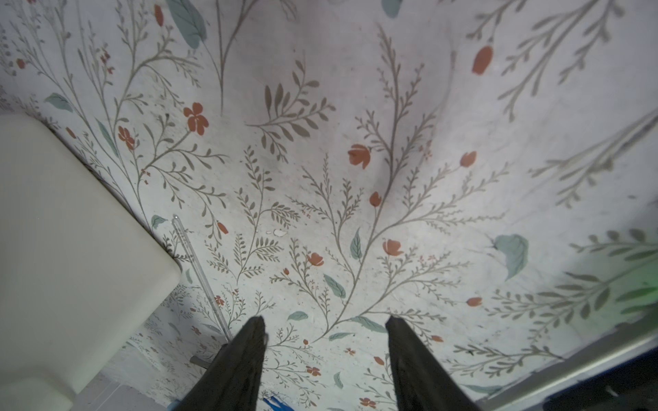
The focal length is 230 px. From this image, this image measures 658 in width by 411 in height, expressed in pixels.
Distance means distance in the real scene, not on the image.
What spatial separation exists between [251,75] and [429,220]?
0.386 feet

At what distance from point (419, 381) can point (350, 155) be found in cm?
9.1

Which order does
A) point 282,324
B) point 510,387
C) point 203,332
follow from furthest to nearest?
point 203,332, point 282,324, point 510,387

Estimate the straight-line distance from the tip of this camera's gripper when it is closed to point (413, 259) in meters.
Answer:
0.071

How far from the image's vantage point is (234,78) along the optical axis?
0.402 ft

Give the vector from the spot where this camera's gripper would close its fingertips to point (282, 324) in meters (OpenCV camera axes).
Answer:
(-0.042, 0.063, 0.128)

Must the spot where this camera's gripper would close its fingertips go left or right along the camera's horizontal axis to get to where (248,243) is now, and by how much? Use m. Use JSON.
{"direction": "left", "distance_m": 0.061}

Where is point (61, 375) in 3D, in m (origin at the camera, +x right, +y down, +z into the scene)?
(-0.164, 0.102, 0.142)

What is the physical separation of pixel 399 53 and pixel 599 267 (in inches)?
5.10

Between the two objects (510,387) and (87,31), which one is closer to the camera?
(87,31)

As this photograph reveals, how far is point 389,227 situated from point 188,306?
26.7cm

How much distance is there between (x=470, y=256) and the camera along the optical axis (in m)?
0.125

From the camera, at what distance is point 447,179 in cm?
11.0

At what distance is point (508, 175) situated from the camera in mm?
101

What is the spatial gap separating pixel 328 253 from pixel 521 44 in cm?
13.5

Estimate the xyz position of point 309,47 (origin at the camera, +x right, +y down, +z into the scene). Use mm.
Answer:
(-8, -65, 104)

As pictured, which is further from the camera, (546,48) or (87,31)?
(87,31)

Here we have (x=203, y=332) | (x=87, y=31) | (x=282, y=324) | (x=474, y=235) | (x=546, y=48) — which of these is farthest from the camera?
(x=203, y=332)

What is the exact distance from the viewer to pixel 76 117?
18.1cm

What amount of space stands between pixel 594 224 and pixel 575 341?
74 millimetres

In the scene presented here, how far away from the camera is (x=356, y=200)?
0.132m

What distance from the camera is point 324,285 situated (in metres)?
0.176

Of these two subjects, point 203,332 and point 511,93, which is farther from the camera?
point 203,332

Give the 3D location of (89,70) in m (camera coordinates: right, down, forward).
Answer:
(-0.159, -0.081, 0.154)

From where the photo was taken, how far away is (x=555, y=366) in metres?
0.139

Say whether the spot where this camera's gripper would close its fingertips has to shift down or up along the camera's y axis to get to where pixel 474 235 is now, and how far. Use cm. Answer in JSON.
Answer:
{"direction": "up", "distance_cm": 3.3}

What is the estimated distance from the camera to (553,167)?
0.310 ft
